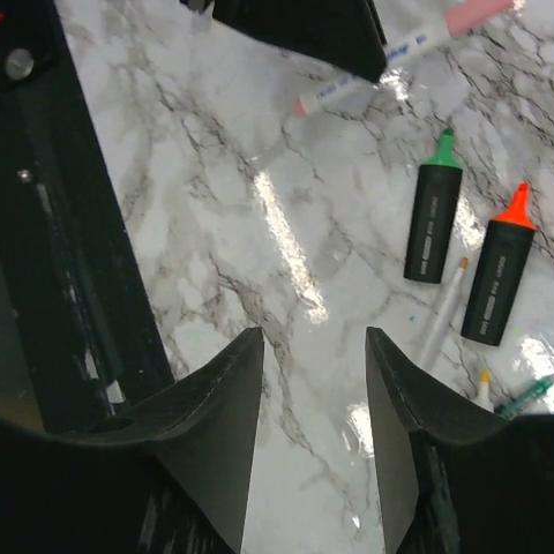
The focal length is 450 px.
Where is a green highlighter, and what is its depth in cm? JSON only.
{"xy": [440, 173], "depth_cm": 27.9}
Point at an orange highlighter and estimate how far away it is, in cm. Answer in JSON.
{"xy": [509, 233], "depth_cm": 26.5}
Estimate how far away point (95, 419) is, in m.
0.345
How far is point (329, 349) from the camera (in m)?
0.304
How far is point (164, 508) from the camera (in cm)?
6.1
